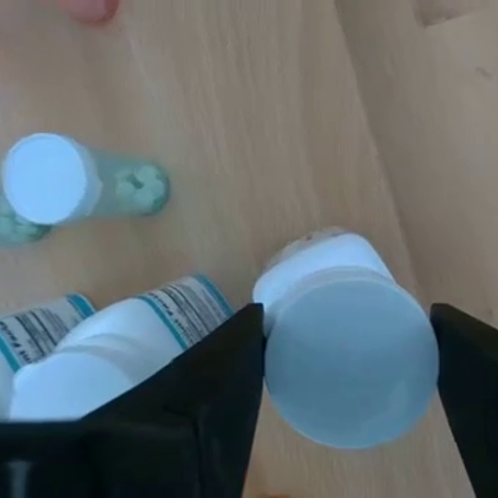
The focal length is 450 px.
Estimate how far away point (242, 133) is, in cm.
18.3
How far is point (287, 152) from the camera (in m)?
0.182
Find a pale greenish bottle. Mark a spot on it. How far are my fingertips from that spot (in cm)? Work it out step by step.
Where the fingertips would meet: at (357, 325), depth ~ 10.9 cm
Pale greenish bottle: at (71, 181), depth ~ 12.9 cm
Forward = object depth - fingertip depth = 12.9 - 10.9 = 2.0 cm
Right of the fingertips ~ -8.1 cm
Down from the fingertips ~ -3.8 cm
Straight-line distance = sqrt(forward**2 + right**2 + down**2) = sqrt(2.0**2 + (-8.1)**2 + (-3.8)**2) = 9.2 cm
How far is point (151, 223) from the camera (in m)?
0.190
